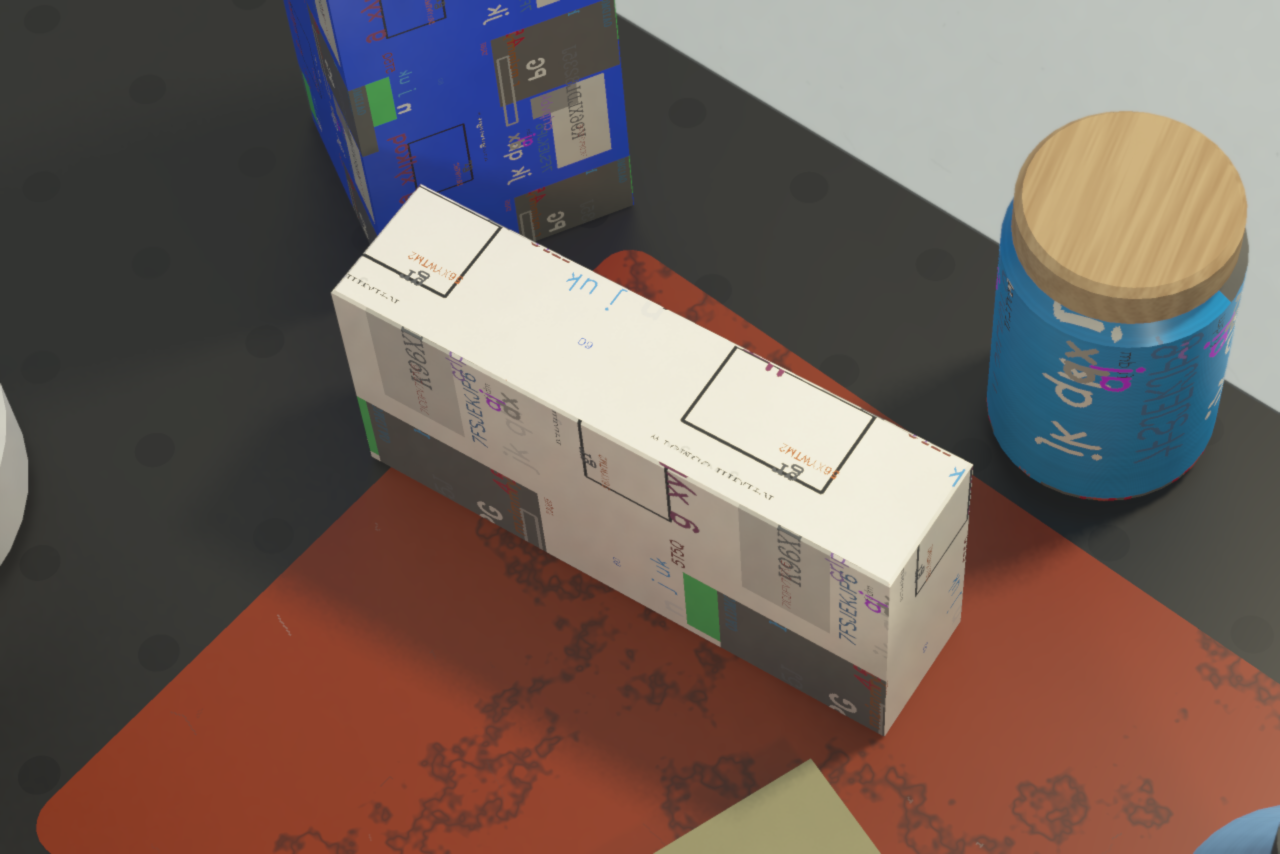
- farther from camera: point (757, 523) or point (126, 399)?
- Point (126, 399).
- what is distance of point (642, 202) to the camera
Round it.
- 89 cm.
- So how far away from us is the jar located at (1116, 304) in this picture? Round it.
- 74 cm.
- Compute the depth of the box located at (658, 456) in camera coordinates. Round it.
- 74 cm.
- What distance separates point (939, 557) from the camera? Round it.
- 75 cm.
